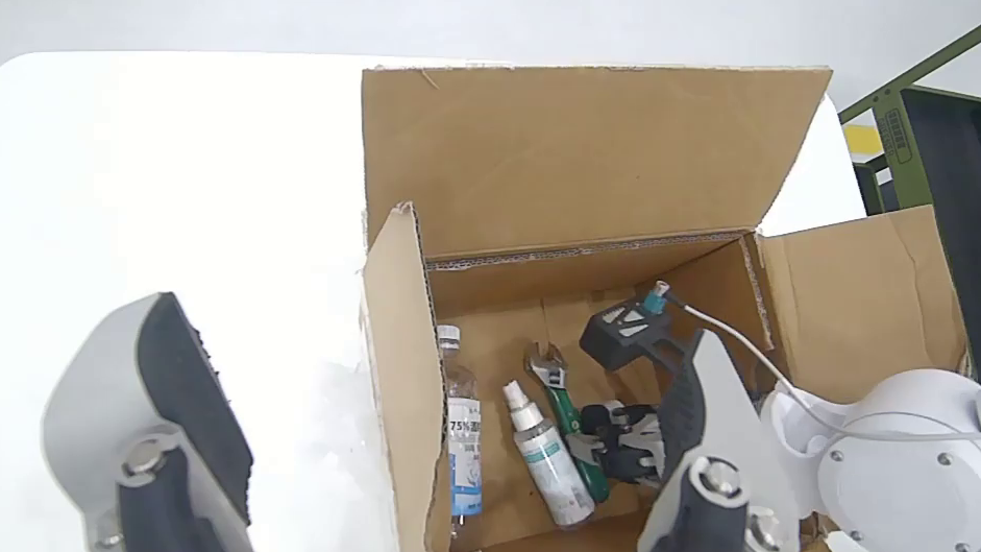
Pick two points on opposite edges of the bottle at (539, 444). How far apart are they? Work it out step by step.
Real size ≈ 13.5 cm
Edges: (509, 383), (579, 523)
Size in pixels = √((579 − 509)² + (523 − 383)²) = 157 px
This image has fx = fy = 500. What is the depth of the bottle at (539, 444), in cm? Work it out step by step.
Distance = focal length × real size / size in pixels = 500 × 13.5 / 157 = 43.0 cm
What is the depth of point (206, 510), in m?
0.084
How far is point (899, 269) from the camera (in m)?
0.334
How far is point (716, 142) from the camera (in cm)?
31.3
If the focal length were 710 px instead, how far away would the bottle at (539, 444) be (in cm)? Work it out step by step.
Distance = focal length × real size / size in pixels = 710 × 13.5 / 157 = 61.1 cm
